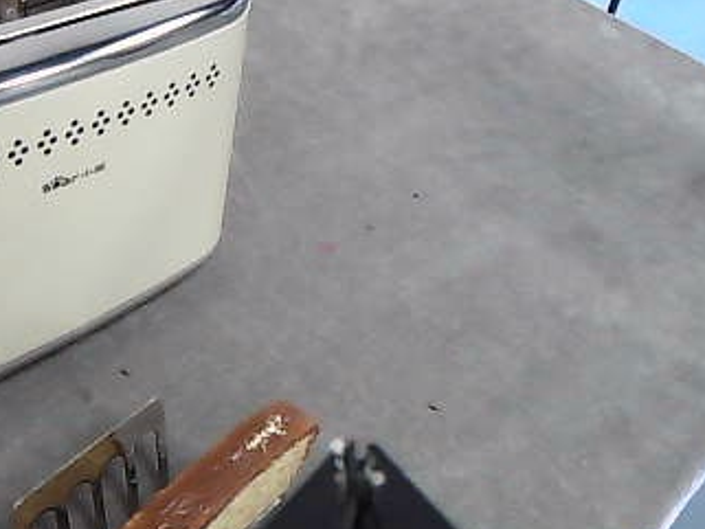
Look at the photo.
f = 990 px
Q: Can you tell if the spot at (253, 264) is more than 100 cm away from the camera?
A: no
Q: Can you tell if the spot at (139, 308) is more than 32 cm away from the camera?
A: yes
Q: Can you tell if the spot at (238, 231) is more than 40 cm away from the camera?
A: yes
